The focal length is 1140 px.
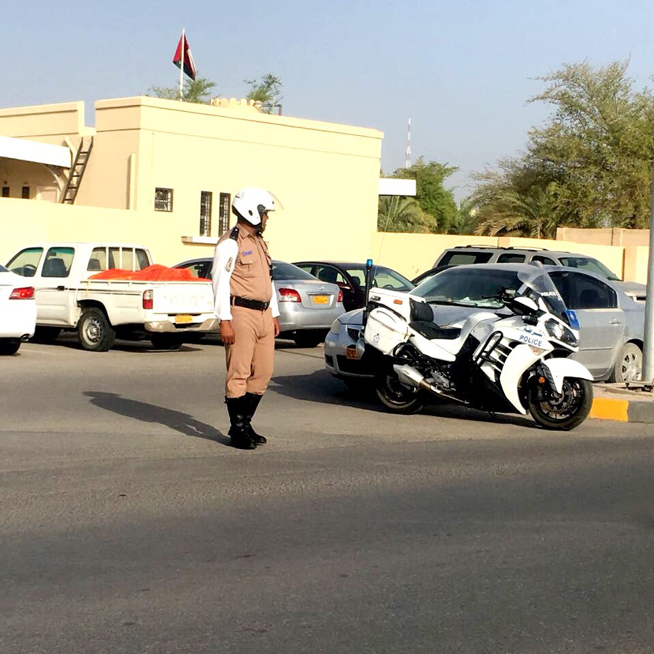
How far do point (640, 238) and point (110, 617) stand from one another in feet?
145

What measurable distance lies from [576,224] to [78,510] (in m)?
46.6

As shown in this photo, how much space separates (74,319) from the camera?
18281mm

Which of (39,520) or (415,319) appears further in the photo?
(415,319)

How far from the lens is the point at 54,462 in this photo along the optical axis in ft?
28.0

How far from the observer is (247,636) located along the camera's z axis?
4.73 meters

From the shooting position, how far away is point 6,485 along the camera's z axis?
7711mm

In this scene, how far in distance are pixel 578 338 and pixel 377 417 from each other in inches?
94.2

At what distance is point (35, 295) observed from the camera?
1841cm

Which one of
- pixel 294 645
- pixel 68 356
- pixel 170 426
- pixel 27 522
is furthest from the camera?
pixel 68 356

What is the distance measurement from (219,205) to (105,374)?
20.6 metres

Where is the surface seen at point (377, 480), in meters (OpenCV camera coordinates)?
(0.36, 1.11, 8.19)

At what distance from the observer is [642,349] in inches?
523

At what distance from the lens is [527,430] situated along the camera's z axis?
1098cm

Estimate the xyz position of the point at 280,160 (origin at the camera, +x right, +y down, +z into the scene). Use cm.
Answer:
(-147, -526, 3591)

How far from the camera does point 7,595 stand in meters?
5.23

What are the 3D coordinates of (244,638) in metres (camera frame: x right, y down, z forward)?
(-0.34, 1.29, 4.71)

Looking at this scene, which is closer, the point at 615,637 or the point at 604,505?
the point at 615,637

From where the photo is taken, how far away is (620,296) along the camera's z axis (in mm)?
14383

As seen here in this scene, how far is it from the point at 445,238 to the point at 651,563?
110 ft

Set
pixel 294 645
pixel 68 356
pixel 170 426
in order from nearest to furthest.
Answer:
pixel 294 645, pixel 170 426, pixel 68 356

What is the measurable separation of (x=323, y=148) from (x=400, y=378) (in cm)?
2672

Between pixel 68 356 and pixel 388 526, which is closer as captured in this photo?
pixel 388 526
